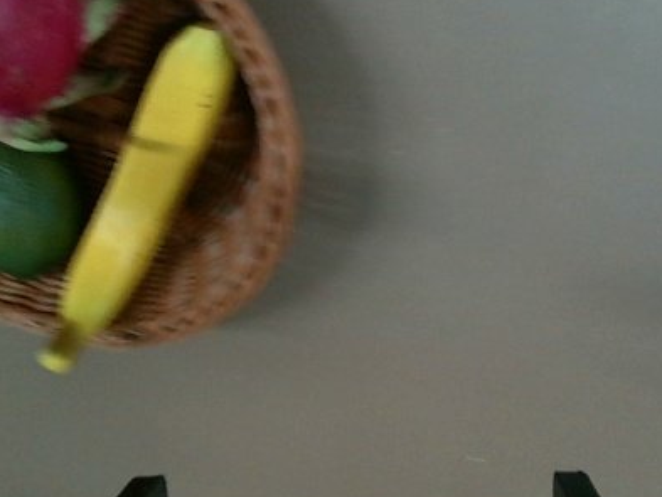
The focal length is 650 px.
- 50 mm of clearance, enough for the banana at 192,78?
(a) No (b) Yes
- b
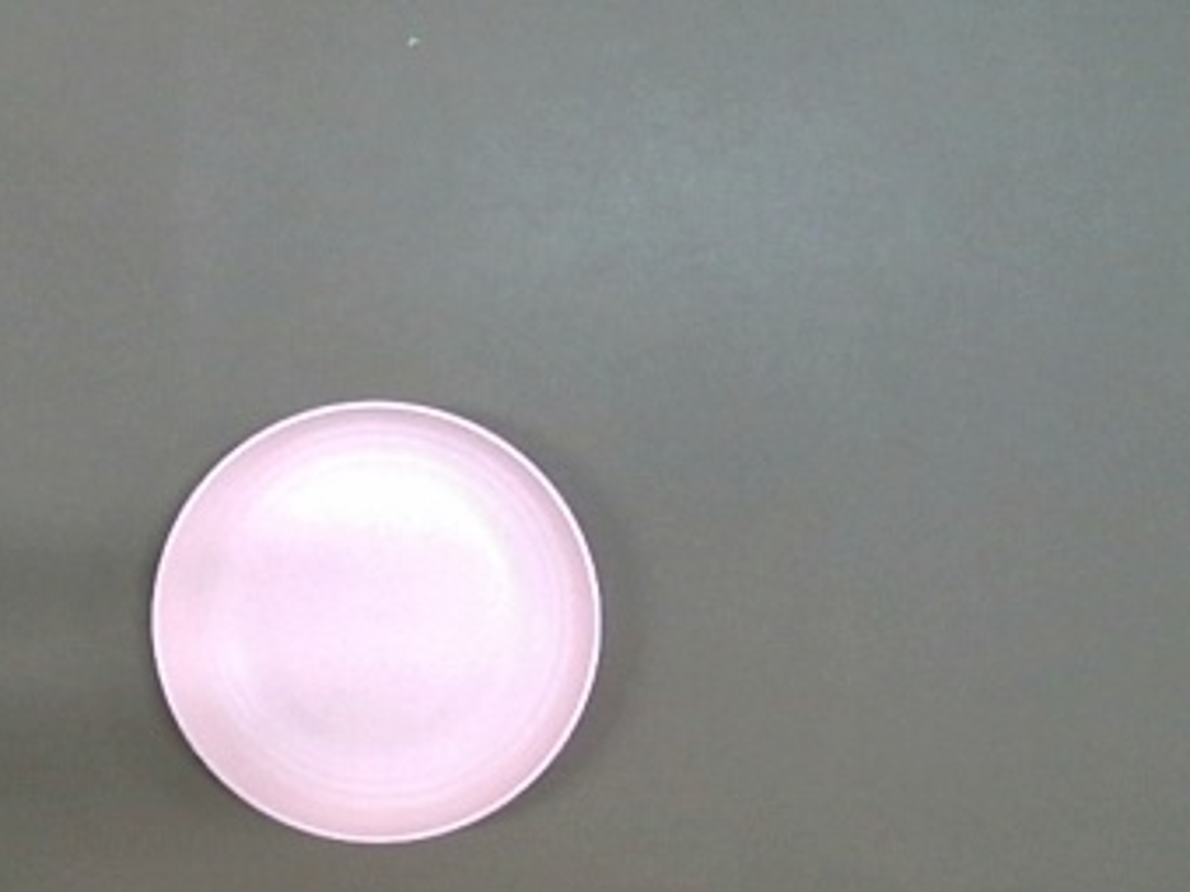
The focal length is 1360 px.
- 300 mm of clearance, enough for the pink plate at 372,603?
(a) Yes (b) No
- a
